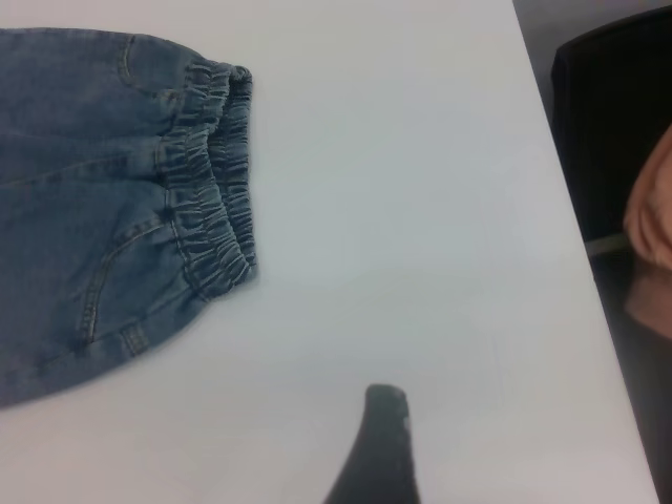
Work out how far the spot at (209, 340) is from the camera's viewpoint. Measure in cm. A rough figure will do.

44 cm

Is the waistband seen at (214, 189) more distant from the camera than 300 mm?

Yes

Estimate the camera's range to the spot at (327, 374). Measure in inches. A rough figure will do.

17 in

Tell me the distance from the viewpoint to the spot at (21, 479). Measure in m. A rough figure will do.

0.39 m

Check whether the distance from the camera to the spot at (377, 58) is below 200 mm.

No

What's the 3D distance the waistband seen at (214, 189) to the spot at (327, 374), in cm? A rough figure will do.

18 cm

